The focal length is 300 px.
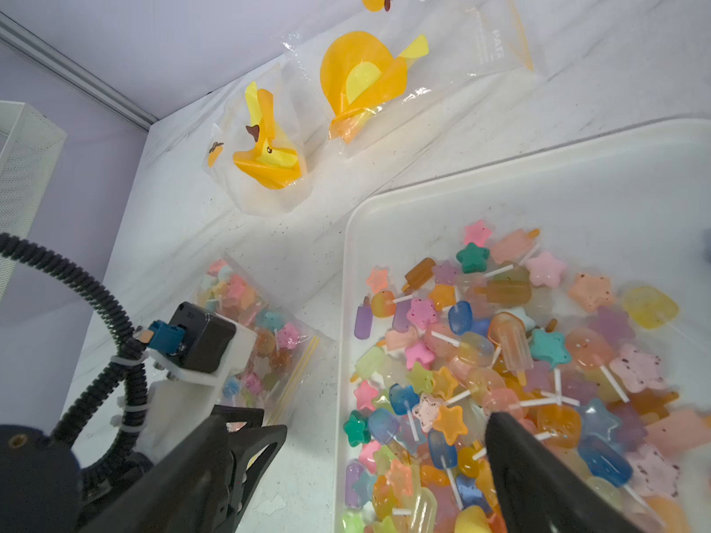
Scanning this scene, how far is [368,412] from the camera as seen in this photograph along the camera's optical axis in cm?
24.0

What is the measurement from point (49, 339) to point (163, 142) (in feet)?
1.296

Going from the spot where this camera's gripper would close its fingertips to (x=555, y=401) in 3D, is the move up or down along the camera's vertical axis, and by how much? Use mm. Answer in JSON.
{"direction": "down", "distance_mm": 23}

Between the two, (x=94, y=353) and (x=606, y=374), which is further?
(x=94, y=353)

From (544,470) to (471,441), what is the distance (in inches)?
5.32

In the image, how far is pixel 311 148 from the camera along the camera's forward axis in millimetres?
371

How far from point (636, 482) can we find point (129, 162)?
861 millimetres

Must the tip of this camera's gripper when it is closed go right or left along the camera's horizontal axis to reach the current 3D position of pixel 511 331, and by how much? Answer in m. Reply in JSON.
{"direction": "right", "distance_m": 0.099}

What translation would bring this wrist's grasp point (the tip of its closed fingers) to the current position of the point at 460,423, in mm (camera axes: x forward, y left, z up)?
(96, -67, -44)

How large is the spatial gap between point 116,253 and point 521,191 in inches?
26.69

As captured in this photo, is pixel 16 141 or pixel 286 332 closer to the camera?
pixel 286 332

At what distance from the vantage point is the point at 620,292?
7.40 inches

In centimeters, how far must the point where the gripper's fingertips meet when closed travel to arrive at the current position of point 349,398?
16.9

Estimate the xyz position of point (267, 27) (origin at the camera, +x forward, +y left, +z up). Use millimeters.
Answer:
(456, 137, 348)

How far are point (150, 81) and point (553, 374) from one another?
0.767 metres

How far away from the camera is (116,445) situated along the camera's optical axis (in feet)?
0.508

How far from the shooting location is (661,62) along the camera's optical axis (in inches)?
8.32

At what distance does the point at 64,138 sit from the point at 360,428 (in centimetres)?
61.1

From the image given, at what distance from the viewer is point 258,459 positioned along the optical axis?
0.241 metres

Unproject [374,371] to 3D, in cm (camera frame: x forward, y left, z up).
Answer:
(25.1, -1.6, -8.1)

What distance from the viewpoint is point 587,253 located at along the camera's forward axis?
0.202 meters

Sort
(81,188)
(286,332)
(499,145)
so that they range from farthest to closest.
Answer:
1. (81,188)
2. (286,332)
3. (499,145)

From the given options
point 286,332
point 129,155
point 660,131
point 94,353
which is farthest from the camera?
point 129,155

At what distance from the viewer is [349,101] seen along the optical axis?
0.301 metres

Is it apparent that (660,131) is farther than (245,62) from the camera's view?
No

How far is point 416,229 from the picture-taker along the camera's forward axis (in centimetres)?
26.8

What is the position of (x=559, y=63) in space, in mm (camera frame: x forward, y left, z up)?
(247, -170, 158)
